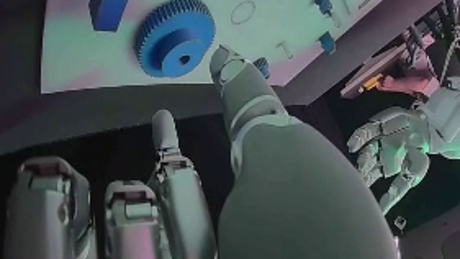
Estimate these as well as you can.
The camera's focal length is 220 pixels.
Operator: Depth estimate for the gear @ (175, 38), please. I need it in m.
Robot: Somewhere near 0.135 m.
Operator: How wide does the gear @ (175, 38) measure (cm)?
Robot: Something like 5.6 cm.
